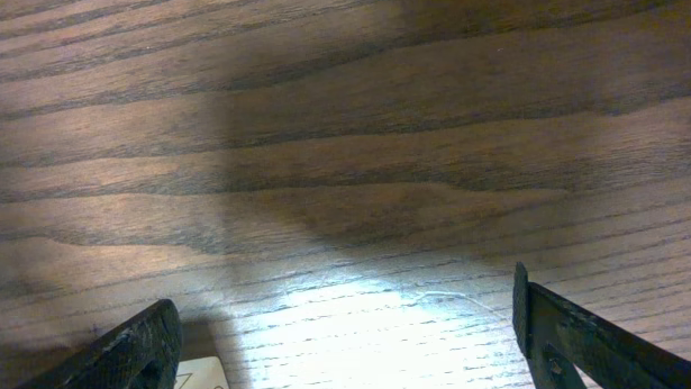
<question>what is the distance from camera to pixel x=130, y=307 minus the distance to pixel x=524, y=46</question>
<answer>2.2 cm</answer>
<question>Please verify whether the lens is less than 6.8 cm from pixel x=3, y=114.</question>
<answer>no</answer>
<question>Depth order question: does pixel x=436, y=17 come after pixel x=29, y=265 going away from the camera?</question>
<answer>no</answer>
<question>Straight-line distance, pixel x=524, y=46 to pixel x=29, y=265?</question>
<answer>17.9 cm</answer>
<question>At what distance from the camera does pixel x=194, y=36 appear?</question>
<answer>11.2 cm</answer>
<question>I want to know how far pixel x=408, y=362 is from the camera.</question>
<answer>11.9 cm</answer>
